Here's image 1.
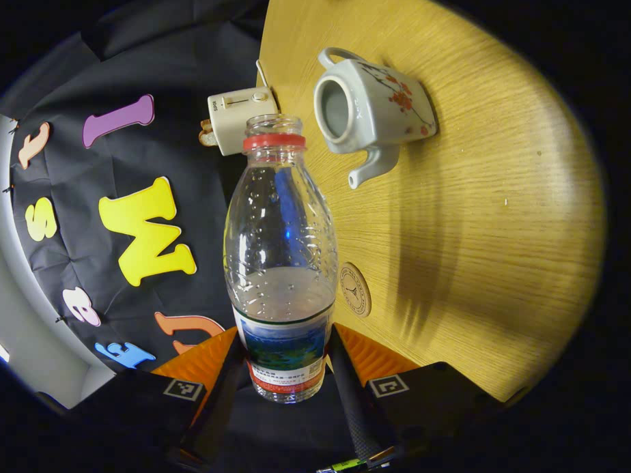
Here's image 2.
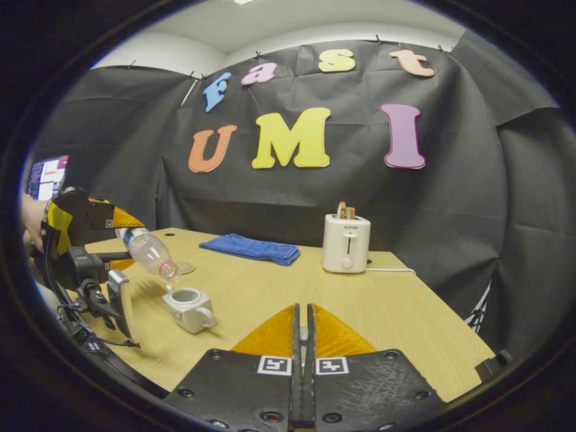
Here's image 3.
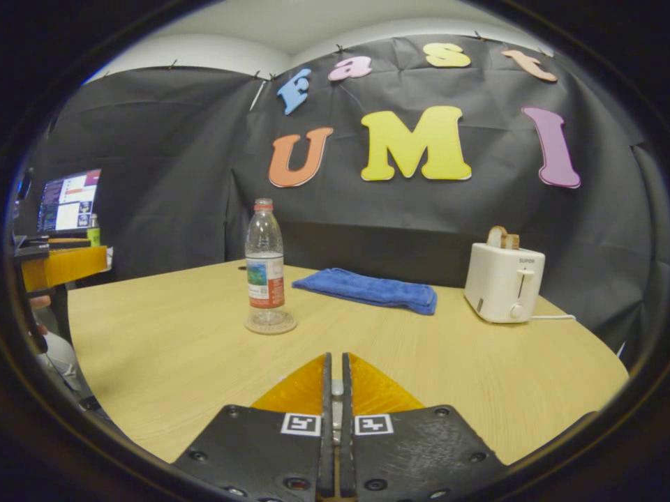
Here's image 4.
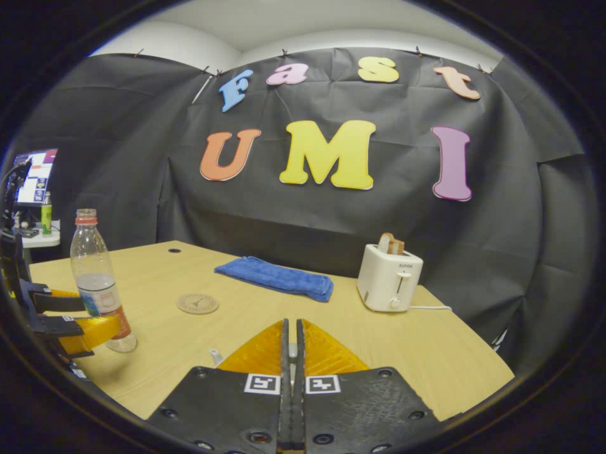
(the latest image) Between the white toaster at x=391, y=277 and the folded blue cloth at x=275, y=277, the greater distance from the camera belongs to the folded blue cloth.
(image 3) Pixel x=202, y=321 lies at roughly 32 cm from the camera.
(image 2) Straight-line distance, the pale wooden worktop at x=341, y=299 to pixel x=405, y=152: 57 cm.
